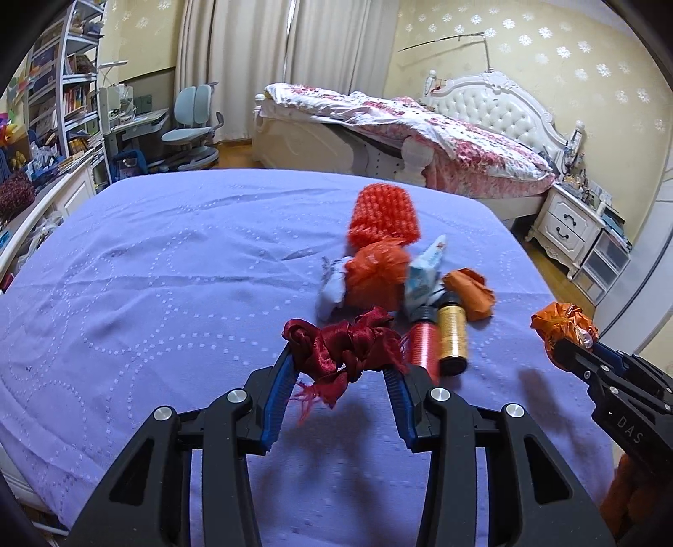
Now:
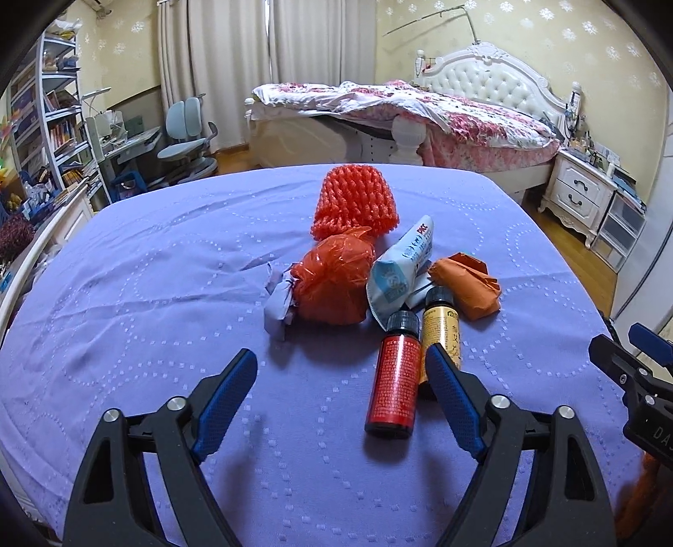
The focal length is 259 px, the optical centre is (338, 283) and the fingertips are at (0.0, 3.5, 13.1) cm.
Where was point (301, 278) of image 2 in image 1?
[356, 271]
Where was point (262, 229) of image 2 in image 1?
[297, 227]
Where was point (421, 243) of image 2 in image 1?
[440, 257]
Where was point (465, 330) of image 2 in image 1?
[467, 327]
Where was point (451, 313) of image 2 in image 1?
[461, 311]
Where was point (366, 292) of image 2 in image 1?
[404, 288]
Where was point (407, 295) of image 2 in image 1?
[428, 295]
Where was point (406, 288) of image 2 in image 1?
[429, 289]
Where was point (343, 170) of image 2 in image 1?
[380, 188]
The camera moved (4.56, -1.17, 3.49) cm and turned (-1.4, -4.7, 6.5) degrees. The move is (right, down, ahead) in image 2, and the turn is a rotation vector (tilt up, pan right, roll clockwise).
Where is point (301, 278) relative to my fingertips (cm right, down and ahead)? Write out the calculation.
Match in image 1: (356, 271)
Lens distortion: small
Without the rotation = (356, 271) rotated by (1.4, 4.7, -6.5) degrees = (376, 261)
Parallax in x = 376 − 301 = 75 px
Pixels from centre = 376 − 338 = 38 px
Depth = (focal length × move right − pixels from centre × move ahead) / parallax = (259 × 4.56 − 38 × 3.49) / 75 = (1181.04 − 132.62) / 75 = 1048.42 / 75 = 14.0 cm
Right of the camera = (x − centre x) × depth / focal length = (301 − 338) × 14.0 / 259 = -2.0 cm
Down from the camera = (y − centre y) × depth / focal length = (278 − 283) × 14.0 / 259 = -0.3 cm
Offset = (right, down, depth) − fingertips = (-2.0, -0.3, 14.0) − (0.0, 3.5, 13.1) = (-2.0, -3.8, 0.9) cm
Is that point where the fingertips would close? no
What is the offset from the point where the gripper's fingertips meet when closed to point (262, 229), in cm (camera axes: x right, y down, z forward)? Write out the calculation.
Match in image 1: (297, 227)
Lens distortion: small
Without the rotation = (297, 227) rotated by (1.4, 4.7, -6.5) degrees = (312, 225)
Parallax in x = 312 − 262 = 50 px
Pixels from centre = 312 − 338 = -26 px
Depth = (focal length × move right − pixels from centre × move ahead) / parallax = (259 × 4.56 − (-26) × 3.49) / 50 = (1181.04 − (-90.74)) / 50 = 1271.78 / 50 = 25.4 cm
Right of the camera ≈ -7.8 cm
Down from the camera ≈ -5.5 cm
Offset = (right, down, depth) − fingertips = (-7.8, -5.5, 25.4) − (0.0, 3.5, 13.1) = (-7.8, -9.0, 12.3) cm
Is that point where the fingertips would close? no
